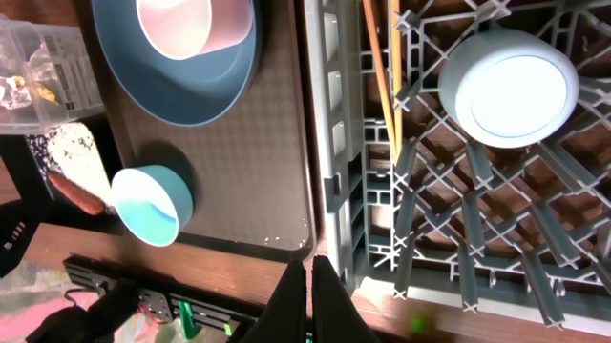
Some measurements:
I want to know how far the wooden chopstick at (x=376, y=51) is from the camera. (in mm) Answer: 260 mm
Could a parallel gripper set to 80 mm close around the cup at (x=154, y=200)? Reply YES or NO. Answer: NO
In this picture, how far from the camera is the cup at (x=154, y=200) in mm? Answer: 476 mm
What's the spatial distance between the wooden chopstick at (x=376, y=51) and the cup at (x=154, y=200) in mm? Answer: 391 mm
